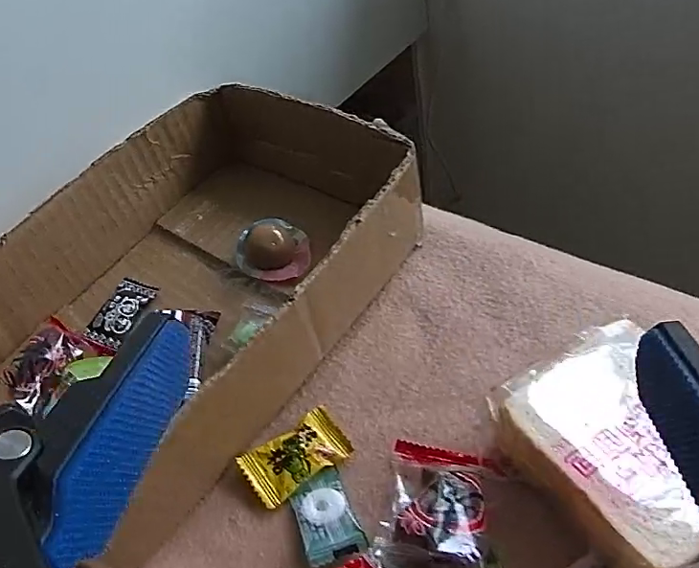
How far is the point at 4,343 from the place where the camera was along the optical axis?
31.2cm

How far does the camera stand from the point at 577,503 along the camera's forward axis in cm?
20.1

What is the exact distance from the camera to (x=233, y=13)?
1.619ft

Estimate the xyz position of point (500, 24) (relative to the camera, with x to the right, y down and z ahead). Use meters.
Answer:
(0.193, -0.331, 0.689)

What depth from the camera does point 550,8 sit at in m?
0.627

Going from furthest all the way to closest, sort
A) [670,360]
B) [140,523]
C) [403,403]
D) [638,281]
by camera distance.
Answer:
[638,281]
[403,403]
[140,523]
[670,360]

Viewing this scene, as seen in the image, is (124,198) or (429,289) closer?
(429,289)

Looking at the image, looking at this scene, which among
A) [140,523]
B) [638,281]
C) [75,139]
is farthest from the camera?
[75,139]

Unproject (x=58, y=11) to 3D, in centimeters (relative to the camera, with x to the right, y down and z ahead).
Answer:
(-21.7, -18.4, 35.8)

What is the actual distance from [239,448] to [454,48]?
67.0cm

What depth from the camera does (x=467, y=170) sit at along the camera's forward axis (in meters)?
0.914

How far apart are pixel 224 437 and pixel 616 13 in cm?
61.5

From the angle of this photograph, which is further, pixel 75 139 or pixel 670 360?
pixel 75 139

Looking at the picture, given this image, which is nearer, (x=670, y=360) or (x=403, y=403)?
(x=670, y=360)

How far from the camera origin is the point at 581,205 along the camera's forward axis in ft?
2.683

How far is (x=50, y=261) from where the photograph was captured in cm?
32.4

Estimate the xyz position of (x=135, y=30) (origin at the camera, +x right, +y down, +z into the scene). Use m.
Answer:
(-0.177, -0.194, 0.420)

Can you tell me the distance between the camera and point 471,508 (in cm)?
20.9

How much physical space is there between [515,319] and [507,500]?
9.7 cm

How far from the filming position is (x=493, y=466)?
246 millimetres

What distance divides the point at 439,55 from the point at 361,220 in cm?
61.4

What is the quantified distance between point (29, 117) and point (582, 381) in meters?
0.396

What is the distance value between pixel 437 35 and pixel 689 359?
76.8 cm
